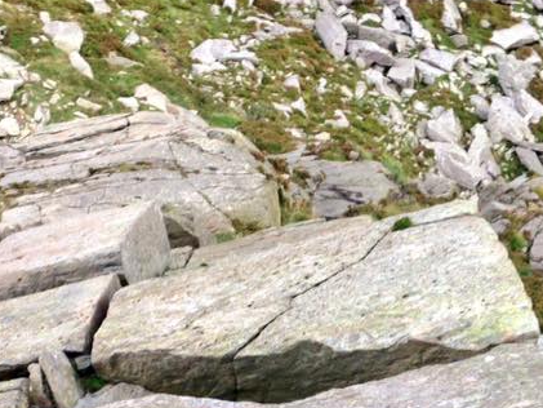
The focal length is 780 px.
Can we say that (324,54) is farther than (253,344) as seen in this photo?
Yes

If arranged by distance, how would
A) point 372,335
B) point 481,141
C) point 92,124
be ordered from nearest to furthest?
point 372,335, point 92,124, point 481,141

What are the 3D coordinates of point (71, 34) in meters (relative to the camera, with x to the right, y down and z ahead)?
(-6.66, -5.55, 26.65)

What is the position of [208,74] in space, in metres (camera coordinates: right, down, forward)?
(-2.20, -4.39, 27.67)

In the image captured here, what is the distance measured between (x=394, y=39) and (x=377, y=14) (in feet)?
5.69

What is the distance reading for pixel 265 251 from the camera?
48.1 feet

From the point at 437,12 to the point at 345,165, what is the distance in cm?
1074

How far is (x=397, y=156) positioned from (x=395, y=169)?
1063mm

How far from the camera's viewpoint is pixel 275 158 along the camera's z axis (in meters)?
24.3

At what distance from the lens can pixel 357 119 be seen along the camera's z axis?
27.0 m

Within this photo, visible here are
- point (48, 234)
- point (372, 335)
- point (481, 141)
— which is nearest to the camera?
point (372, 335)

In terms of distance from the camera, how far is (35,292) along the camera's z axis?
46.9 ft

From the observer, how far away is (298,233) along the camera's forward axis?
16.9 metres

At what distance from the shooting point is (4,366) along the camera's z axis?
467 inches

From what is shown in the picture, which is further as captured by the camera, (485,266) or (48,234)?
(48,234)

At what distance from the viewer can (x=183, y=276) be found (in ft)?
45.7

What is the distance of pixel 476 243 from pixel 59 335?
6.96 metres

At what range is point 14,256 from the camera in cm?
1520

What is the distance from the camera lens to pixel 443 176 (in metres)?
25.6

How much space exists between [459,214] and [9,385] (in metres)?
8.33

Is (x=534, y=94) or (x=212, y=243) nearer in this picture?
(x=212, y=243)

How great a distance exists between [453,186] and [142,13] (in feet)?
42.6

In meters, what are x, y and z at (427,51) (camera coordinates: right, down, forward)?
(5.75, -5.54, 30.07)
